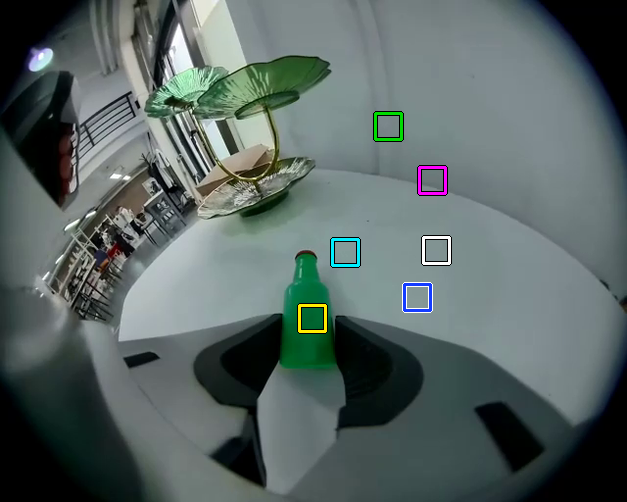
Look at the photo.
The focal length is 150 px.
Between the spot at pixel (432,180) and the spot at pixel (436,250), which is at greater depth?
the spot at pixel (432,180)
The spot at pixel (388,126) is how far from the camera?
24.7cm
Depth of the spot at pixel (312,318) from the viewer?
7.3cm
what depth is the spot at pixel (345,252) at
16.7cm
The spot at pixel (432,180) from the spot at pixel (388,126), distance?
15.7cm
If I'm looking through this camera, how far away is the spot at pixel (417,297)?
11.4cm
